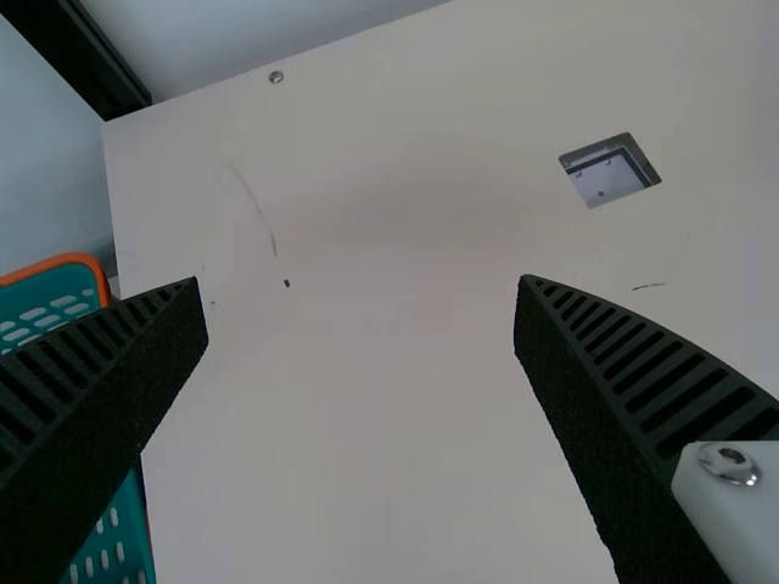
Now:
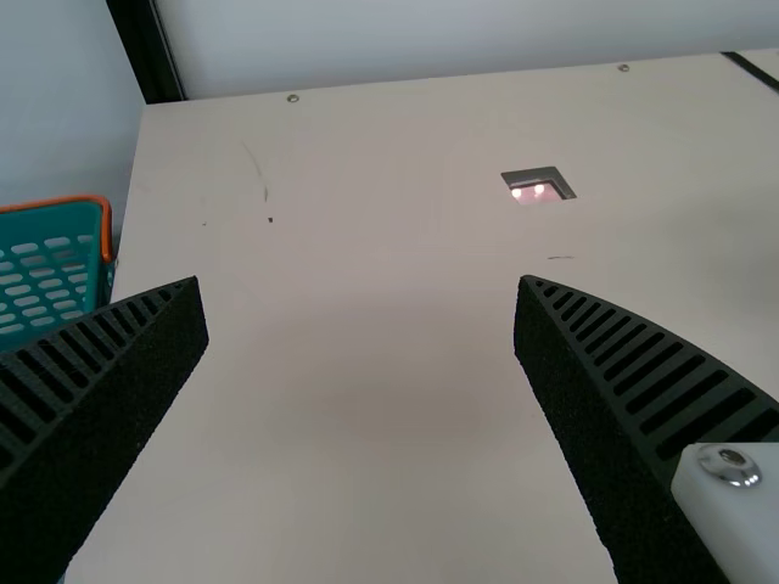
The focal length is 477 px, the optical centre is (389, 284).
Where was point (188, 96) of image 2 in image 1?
[149, 94]
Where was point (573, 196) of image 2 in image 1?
[657, 180]
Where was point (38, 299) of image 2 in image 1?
hidden
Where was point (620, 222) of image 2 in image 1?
[720, 209]
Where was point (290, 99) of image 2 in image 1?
[272, 78]
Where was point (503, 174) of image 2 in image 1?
[561, 158]
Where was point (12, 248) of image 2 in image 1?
[21, 317]
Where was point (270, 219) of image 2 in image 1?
[286, 283]
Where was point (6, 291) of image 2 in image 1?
hidden
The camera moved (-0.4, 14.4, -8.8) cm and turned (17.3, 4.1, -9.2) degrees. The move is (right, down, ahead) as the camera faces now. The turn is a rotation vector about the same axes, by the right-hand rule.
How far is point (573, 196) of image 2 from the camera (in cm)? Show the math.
Match in image 1: (657, 180)
Lens distortion: small
Corrected for the turn = (657, 180) rotated by (-17.3, -4.1, 9.2) degrees = (613, 366)
Disparity in y = 366 - 196 = 170 px
Pixels from centre = 366 - 284 = 82 px
Depth = (focal length * move down - pixels from centre * move ahead) / disparity = (477 * 14.4 - 82 * (-8.8)) / 170 = (6868.8 - (-721.6)) / 170 = 7590.4 / 170 = 44.6 cm
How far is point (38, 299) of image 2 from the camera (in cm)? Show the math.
Match in image 1: hidden, so can't triangulate
Depth: about 55.5 cm
